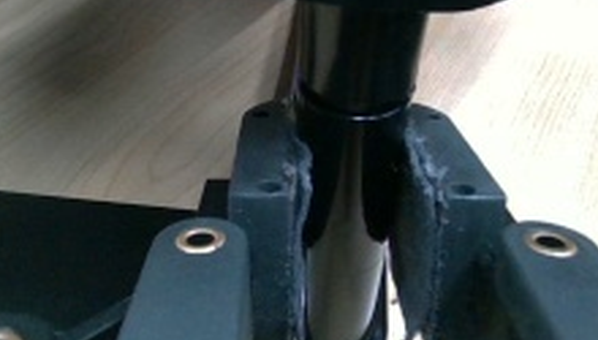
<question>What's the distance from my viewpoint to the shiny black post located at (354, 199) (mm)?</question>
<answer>The camera is 92 millimetres from the shiny black post located at (354, 199).</answer>
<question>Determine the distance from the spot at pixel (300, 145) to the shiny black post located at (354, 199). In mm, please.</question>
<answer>It's about 12 millimetres.</answer>
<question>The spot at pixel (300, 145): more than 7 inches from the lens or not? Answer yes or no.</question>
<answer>no</answer>
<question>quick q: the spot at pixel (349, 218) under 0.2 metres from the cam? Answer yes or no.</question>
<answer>yes</answer>
